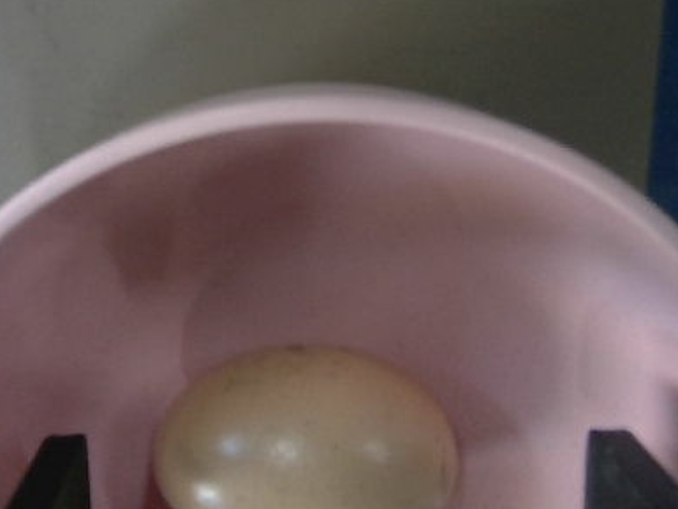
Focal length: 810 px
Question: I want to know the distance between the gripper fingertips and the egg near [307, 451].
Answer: 0.5 in

